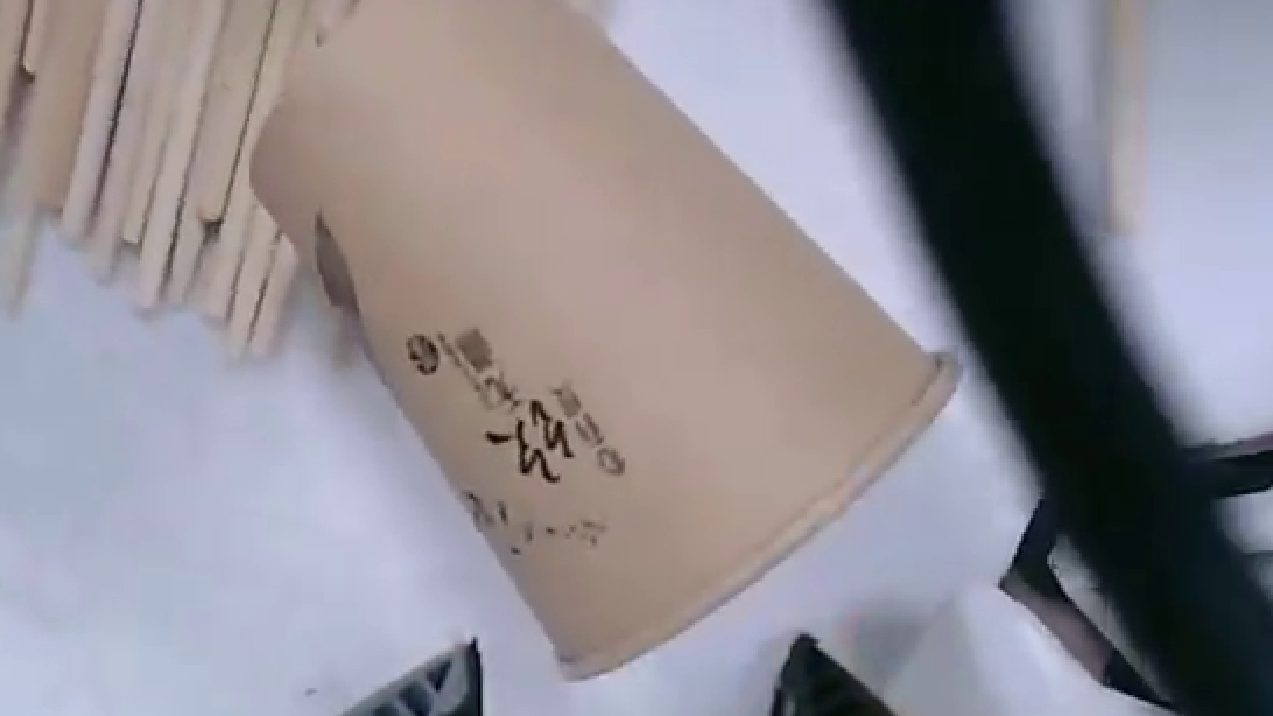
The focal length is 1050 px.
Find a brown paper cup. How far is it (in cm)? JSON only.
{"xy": [644, 378], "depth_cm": 13.3}
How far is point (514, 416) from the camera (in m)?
0.14
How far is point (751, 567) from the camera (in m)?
0.13
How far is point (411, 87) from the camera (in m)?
0.14
